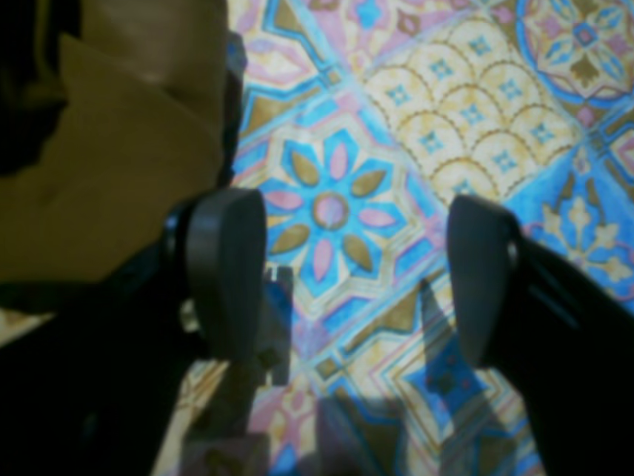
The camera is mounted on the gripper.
Input: Please determine how far apart the spot at pixel (x=438, y=342) and the spot at pixel (x=378, y=376) are. (Unit: centimeters) Roughly is fine.
Output: 3
Input: Along the viewing direction, how far away is the spot at pixel (x=438, y=342)? (Unit: centimeters) Roughly is fine.
Output: 17
Input: Please report the distance between the lens and the spot at pixel (x=296, y=472). (Unit: centimeters) Roughly is fine.
Output: 16
Input: Of the spot at pixel (x=378, y=376) and the spot at pixel (x=514, y=263), which lies nearer to the camera?
Output: spot at pixel (x=514, y=263)
Input: How far is the spot at pixel (x=417, y=138) located from the spot at pixel (x=447, y=174)? (Unit: centimeters) Roughly is fine.
Output: 2
